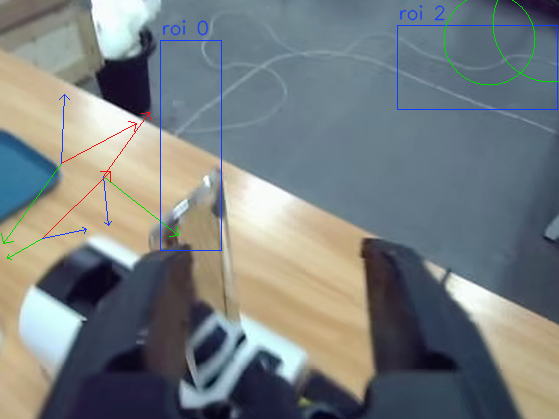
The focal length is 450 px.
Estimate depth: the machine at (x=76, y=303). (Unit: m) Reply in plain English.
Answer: The camera is 0.30 metres from the machine at (x=76, y=303).
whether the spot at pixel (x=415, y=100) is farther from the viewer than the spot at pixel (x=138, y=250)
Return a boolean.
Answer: true
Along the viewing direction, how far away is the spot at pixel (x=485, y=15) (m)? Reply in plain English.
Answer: Approximately 2.91 metres.
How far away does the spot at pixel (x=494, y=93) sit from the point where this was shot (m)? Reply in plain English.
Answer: Depth: 2.35 metres.
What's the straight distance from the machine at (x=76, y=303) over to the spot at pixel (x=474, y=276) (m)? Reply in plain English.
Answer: ~1.50 metres
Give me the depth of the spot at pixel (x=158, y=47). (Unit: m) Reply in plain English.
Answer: It's roughly 2.29 metres from the lens.
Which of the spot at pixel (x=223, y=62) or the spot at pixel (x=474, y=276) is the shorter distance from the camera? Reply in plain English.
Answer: Going with the spot at pixel (x=474, y=276).
